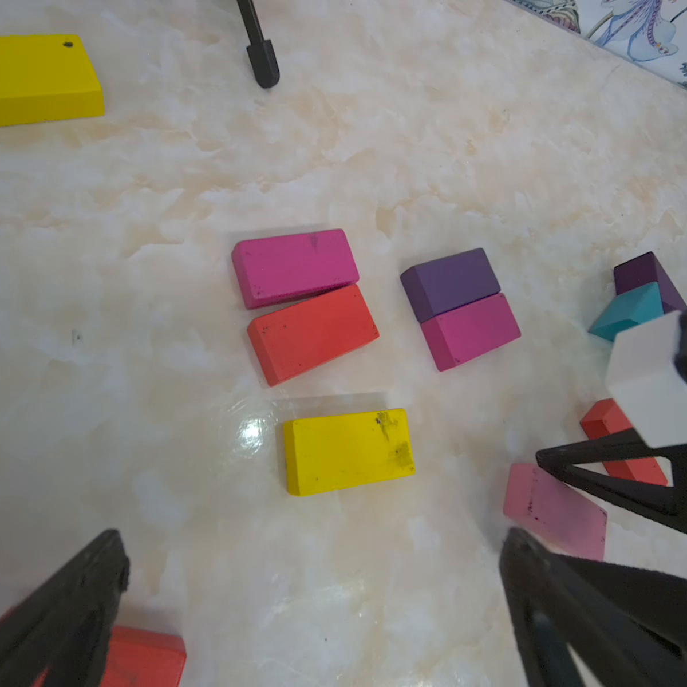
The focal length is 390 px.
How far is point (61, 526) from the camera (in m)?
0.139
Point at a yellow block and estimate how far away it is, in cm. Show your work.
Position in the image: (347, 451)
Opposite edges: (285, 460), (410, 439)
Size in the image = √((410 - 285)² + (460 - 439)²) = 127 px
Actual size ≈ 6.2 cm
Depth = focal length · actual size / size in the image = 390 · 6.2 / 127 = 19.0 cm
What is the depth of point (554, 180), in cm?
32.7
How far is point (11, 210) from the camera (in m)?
0.161
